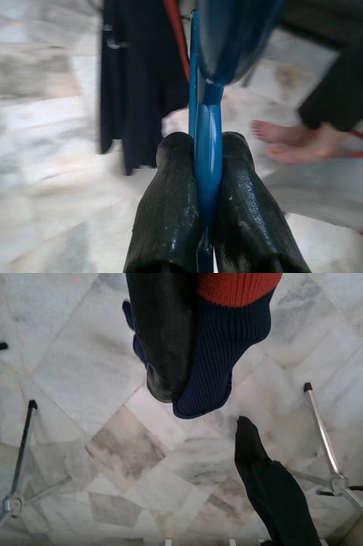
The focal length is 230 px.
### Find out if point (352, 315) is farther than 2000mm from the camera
No

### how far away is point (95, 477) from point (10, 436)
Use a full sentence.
The actual distance between point (10, 436) and point (95, 477) is close to 393mm.

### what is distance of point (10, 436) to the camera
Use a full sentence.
Point (10, 436) appears at a camera distance of 944mm.

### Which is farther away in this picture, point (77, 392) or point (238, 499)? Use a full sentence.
For point (77, 392) versus point (238, 499), the deeper object is point (238, 499).

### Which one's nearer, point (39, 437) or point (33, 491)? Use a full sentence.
From the camera's viewpoint, the closer of point (39, 437) and point (33, 491) is point (39, 437).

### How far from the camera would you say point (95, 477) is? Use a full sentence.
Point (95, 477) sits 1074mm from the camera.

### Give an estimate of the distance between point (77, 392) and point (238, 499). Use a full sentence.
The estimated distance from point (238, 499) to point (77, 392) is 935mm.

